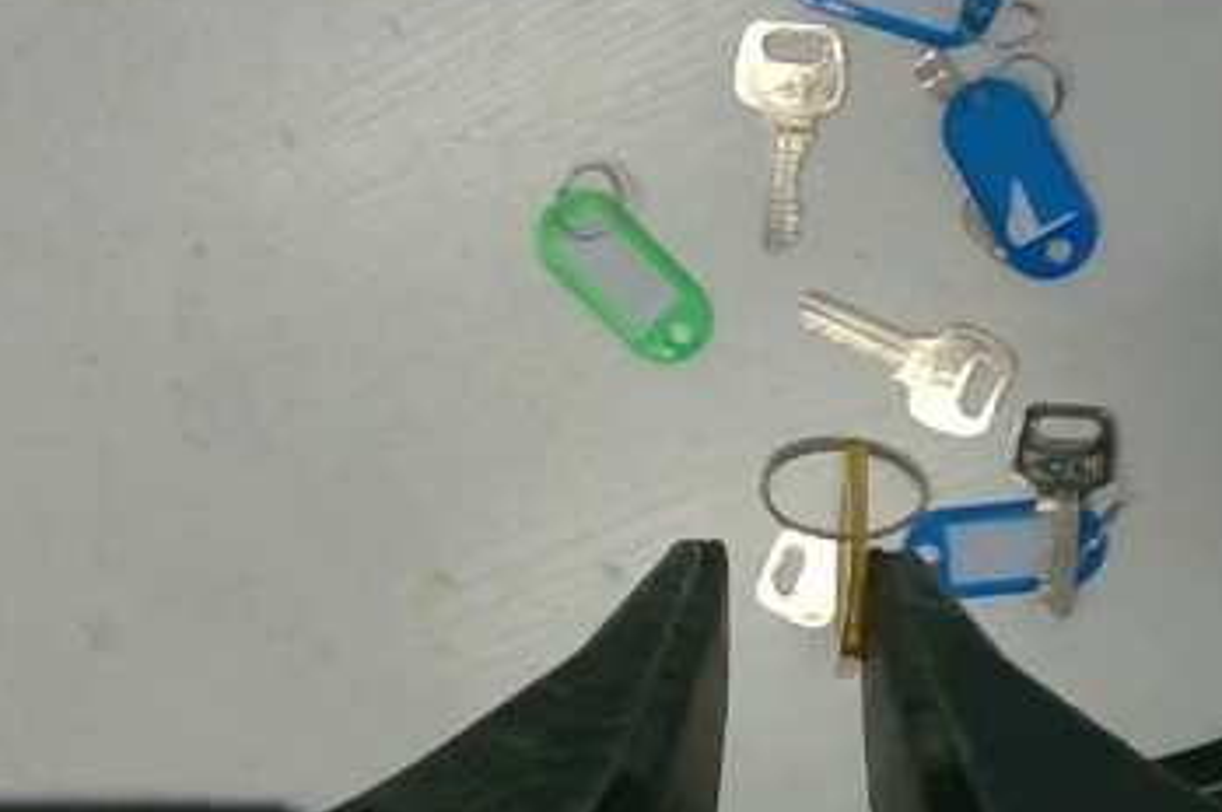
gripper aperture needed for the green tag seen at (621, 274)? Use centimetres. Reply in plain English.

The estimated width of the green tag seen at (621, 274) is 2.2 centimetres.

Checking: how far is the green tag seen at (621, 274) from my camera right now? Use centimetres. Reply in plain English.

The camera is separated from the green tag seen at (621, 274) by 33.0 centimetres.

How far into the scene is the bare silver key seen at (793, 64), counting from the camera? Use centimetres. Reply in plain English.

The bare silver key seen at (793, 64) appears at a camera distance of 31.4 centimetres.

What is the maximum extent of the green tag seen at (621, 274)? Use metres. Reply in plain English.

A ruler laid along the green tag seen at (621, 274) would read about 0.049 metres.

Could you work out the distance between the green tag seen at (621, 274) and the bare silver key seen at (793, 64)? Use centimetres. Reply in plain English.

A string stretched from the green tag seen at (621, 274) to the bare silver key seen at (793, 64) would measure 6.4 centimetres.

